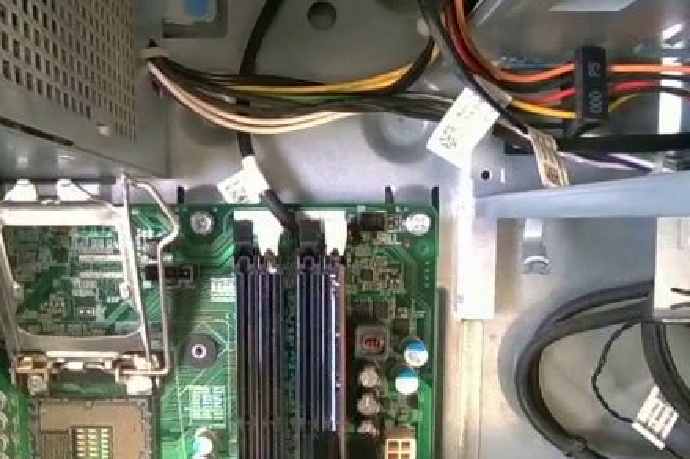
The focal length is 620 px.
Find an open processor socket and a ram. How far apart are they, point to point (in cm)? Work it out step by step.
Open processor socket: at (88, 448), depth ≈ 21.5 cm
Ram: at (335, 371), depth ≈ 20.0 cm
Difference in the image plane ≈ 9.0 cm
Depth difference = 21.5 − 20.0 = 1.5 cm
Straight-line distance = √(difference in the image plane² + depth difference²) = √(9.0² + 1.5²) = 9.1 cm
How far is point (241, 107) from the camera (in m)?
0.20
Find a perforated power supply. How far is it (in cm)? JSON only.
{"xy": [3, 8], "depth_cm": 9.6}
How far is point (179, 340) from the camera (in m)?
0.21
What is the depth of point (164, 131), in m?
0.21
